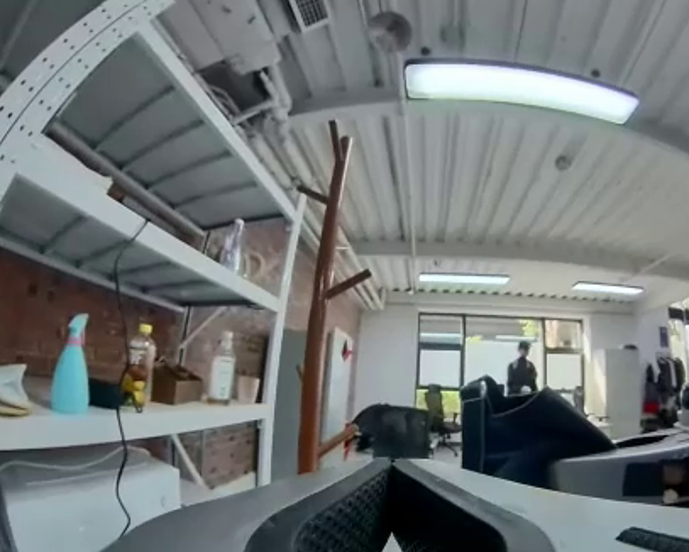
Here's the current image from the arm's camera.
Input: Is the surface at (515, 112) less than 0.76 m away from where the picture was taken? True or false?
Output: False.
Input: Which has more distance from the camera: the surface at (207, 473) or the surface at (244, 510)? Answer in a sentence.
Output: The surface at (207, 473) is further.
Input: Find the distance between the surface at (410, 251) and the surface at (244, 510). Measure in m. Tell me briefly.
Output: Somewhere around 3.17 m.
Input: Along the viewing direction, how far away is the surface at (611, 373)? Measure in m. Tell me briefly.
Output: 2.75 m, roughly.
